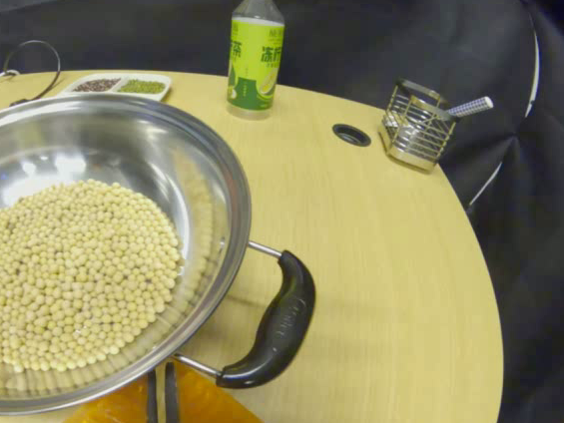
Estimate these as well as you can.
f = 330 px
From where the picture was taken, the steel pot located at x=47, y=249 is about 16.5 centimetres away.
A straight line from the spot at pixel x=403, y=322 to the bottle located at x=252, y=50 would be 34.2 centimetres long.
In this photo, of the spot at pixel x=331, y=243 and the bottle located at x=252, y=50, the more distant one is the bottle located at x=252, y=50.
